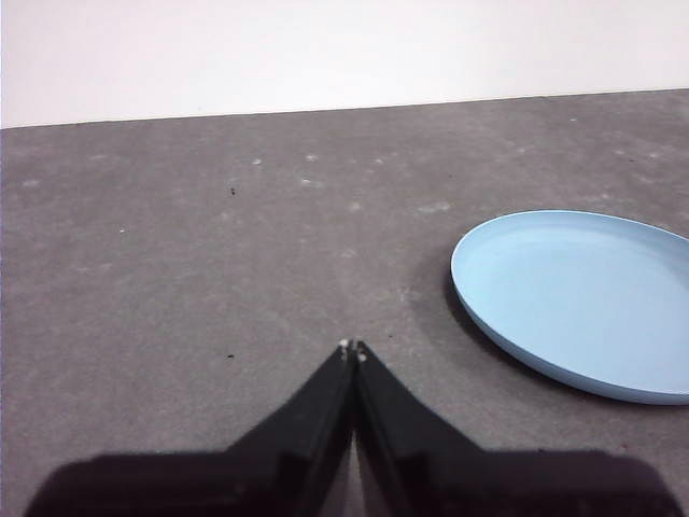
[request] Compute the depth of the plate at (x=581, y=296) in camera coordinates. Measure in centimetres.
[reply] 34.9 centimetres.
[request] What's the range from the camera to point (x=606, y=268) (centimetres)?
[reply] 37.7 centimetres.
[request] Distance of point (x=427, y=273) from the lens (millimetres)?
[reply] 383 millimetres.
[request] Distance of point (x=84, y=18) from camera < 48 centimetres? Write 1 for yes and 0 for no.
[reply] 0
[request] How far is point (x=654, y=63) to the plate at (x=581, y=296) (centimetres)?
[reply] 70.4 centimetres.
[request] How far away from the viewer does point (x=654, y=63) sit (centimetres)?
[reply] 83.8 centimetres.
